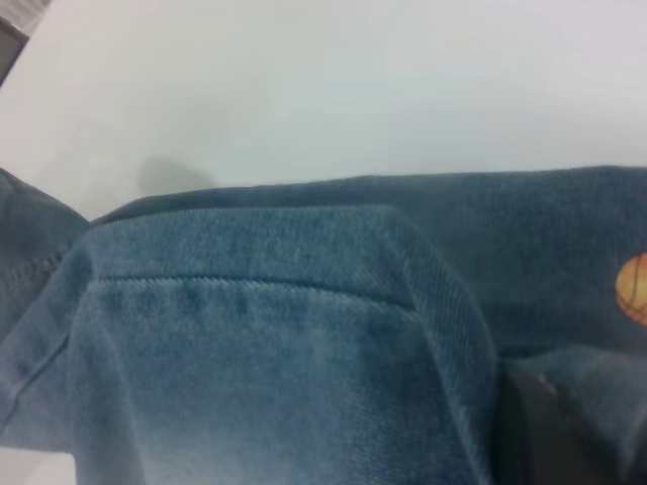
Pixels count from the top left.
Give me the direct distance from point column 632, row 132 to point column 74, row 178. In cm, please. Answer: 47.1
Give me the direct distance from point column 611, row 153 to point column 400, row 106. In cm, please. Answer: 13.2
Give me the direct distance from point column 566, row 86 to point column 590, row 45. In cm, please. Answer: 2.3
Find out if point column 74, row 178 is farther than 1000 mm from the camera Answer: no
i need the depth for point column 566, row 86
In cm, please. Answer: 31.8
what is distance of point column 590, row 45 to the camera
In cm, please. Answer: 31.6
